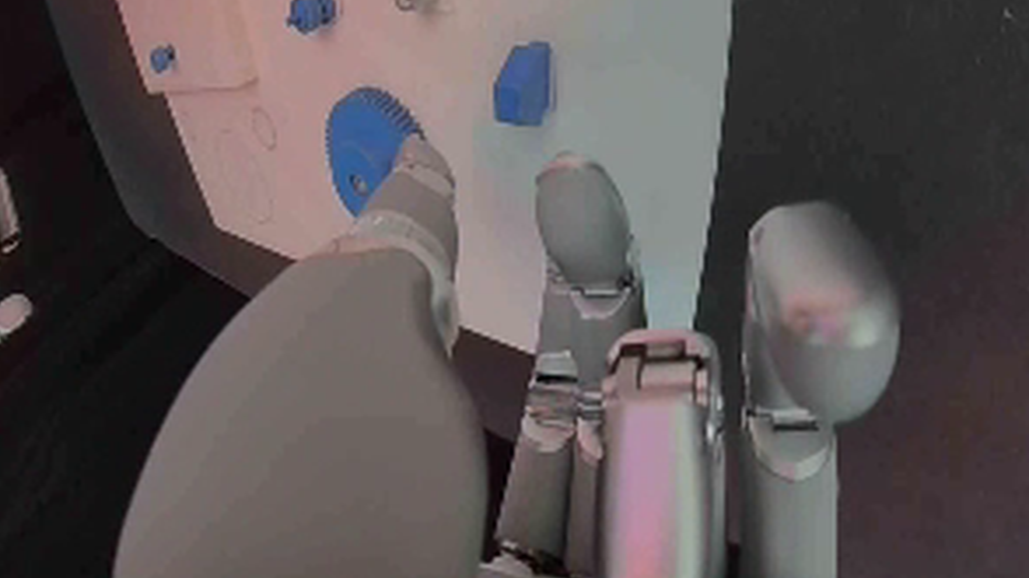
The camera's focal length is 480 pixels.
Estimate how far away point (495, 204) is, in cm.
20.4
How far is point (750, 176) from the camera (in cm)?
13.4
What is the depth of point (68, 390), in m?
0.829
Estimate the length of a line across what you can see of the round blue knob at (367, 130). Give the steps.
Real size ≈ 4.4 cm
Endpoints: (334, 177), (391, 98)
Size in pixels = √((391 - 334)² + (177 - 98)²) = 97 px
